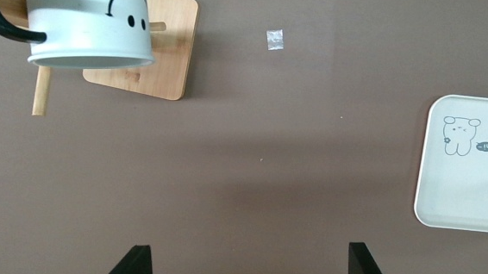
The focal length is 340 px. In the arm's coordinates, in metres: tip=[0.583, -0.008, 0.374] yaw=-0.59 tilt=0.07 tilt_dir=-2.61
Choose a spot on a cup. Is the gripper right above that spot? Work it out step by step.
Cup: at (90, 5)
Spot straight below the gripper: (274, 127)
Offset right in the picture ~ -0.126 m
Offset up in the picture ~ 0.140 m
Picture right, in the arm's axes = (cos(yaw), sin(yaw)) = (cos(-0.59), sin(-0.59)) = (0.831, -0.556)
Picture up, in the arm's axes = (-sin(yaw), cos(yaw)) = (0.556, 0.831)
Move = offset right * picture right + offset up * picture up = -0.126 * (0.831, -0.556) + 0.140 * (0.556, 0.831) = (-0.027, 0.186) m
Goal = tip + move = (0.583, -0.008) + (-0.027, 0.186) = (0.556, 0.178) m
Length of the move = sqrt((-0.027)**2 + 0.186**2) = 0.188 m
Lined up (within 0.02 m)? 0.188 >= 0.02, so no
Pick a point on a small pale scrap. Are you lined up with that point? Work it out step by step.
Small pale scrap: at (274, 39)
Spot straight below the gripper: (274, 127)
Offset right in the picture ~ 0.002 m
Offset up in the picture ~ 0.141 m
Picture right, in the arm's axes = (cos(yaw), sin(yaw)) = (cos(-0.59), sin(-0.59)) = (0.831, -0.556)
Picture up, in the arm's axes = (-sin(yaw), cos(yaw)) = (0.556, 0.831)
Move = offset right * picture right + offset up * picture up = 0.002 * (0.831, -0.556) + 0.141 * (0.556, 0.831) = (0.080, 0.116) m
Goal = tip + move = (0.583, -0.008) + (0.080, 0.116) = (0.663, 0.108) m
Length of the move = sqrt(0.080**2 + 0.116**2) = 0.141 m
Lined up (within 0.02 m)? 0.141 >= 0.02, so no
